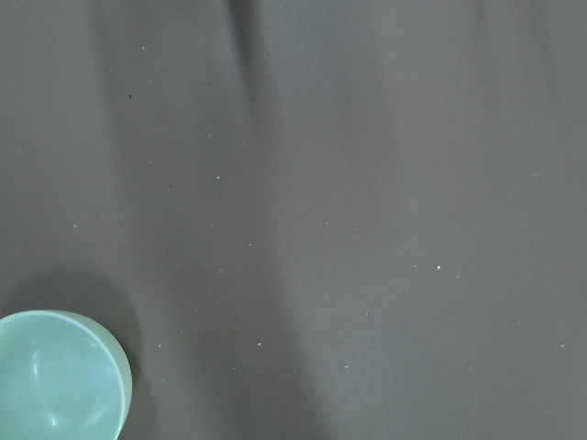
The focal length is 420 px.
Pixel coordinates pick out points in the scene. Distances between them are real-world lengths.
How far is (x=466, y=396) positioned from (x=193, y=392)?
236 millimetres

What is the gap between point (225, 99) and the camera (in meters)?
0.367

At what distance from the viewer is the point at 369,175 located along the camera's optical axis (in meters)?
0.361

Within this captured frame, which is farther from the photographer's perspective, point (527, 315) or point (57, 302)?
point (57, 302)

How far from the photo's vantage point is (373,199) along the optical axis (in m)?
0.361

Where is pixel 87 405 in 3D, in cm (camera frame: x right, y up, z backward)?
(-18.4, -16.6, -37.5)

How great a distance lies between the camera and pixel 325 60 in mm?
362

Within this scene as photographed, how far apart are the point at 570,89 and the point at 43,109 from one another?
45.3cm

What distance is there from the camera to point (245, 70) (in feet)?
1.200

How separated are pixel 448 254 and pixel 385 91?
0.485 feet

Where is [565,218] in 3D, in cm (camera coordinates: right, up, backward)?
(22.5, 0.0, -35.2)

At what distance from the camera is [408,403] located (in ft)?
1.191

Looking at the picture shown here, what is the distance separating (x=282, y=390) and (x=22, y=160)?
1.012 feet

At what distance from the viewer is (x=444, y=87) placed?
356mm

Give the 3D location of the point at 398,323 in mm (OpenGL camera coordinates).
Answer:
(89, -89, -362)

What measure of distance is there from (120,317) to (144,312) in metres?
0.022

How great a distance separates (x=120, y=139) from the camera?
1.225 feet

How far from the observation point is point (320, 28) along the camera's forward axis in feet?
1.186

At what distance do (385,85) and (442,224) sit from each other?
0.127m
